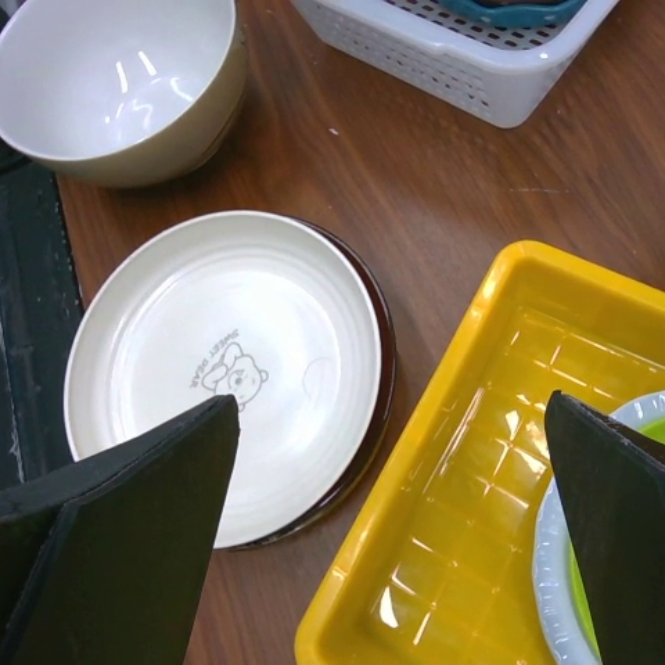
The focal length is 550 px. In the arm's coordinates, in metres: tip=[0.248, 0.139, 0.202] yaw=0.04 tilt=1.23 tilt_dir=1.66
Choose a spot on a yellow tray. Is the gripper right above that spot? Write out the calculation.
Yellow tray: pixel (428, 581)
Spot straight below the gripper: (440, 476)
Gap right in the picture ≈ -0.008 m
Gap up in the picture ≈ -0.057 m
Picture right, in the arm's axes = (cos(yaw), sin(yaw)) = (cos(0.04), sin(0.04)) = (0.999, 0.040)
Picture up, in the arm's axes = (-sin(yaw), cos(yaw)) = (-0.040, 0.999)
Move = gap right × picture right + gap up × picture up = -0.008 × (0.999, 0.040) + (-0.057) × (-0.040, 0.999) = (-0.006, -0.057) m
Target = tip + move = (0.248, 0.139) + (-0.006, -0.057) = (0.242, 0.082) m
Distance to move = √((-0.006)² + (-0.057)²) = 0.057 m
Lined up (within 0.02 m)? 0.057 ≥ 0.02, so no
